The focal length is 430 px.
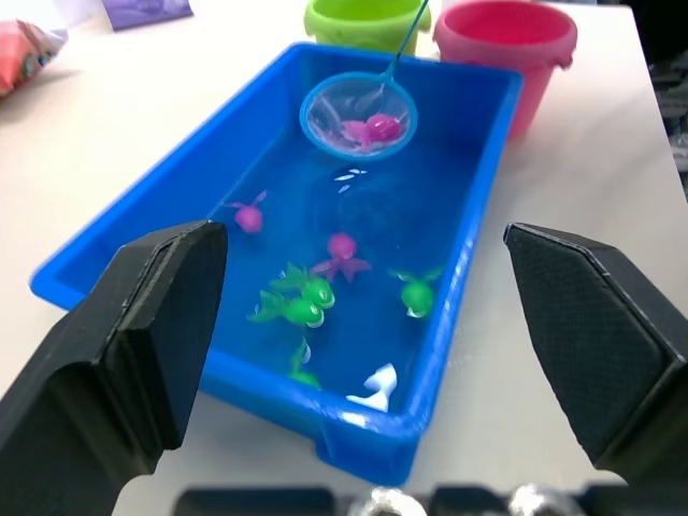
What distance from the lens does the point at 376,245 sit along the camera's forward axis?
27.4 cm

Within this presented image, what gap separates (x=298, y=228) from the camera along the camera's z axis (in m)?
0.292

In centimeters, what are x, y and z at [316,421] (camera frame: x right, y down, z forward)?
(-0.9, 6.2, 15.7)

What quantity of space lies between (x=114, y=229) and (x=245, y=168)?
0.414ft

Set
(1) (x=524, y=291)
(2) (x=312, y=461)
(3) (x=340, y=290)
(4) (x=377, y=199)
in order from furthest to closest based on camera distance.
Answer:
(4) (x=377, y=199) → (3) (x=340, y=290) → (2) (x=312, y=461) → (1) (x=524, y=291)

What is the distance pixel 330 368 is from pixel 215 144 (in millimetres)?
171

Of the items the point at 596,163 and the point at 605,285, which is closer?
the point at 605,285

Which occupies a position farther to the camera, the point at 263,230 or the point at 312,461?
the point at 263,230

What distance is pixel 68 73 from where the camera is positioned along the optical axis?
51.0 cm

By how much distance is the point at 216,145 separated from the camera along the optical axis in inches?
11.32

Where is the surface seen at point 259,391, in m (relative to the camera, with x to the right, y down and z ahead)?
(-0.030, 0.051, 0.157)

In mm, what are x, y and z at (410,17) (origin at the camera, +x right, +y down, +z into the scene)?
(57, -194, 339)

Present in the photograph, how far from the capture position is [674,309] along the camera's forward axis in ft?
0.201

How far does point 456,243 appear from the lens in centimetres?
20.4

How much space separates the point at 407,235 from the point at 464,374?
0.098m

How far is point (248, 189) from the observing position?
322 mm

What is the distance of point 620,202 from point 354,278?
222 mm

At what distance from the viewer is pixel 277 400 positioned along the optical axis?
0.513 ft

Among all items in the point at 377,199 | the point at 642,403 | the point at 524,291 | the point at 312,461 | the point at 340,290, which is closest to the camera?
the point at 642,403

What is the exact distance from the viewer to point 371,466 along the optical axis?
0.589 ft

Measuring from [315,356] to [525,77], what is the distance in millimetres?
259

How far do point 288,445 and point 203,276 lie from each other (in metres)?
0.149

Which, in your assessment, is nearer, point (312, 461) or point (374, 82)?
point (312, 461)
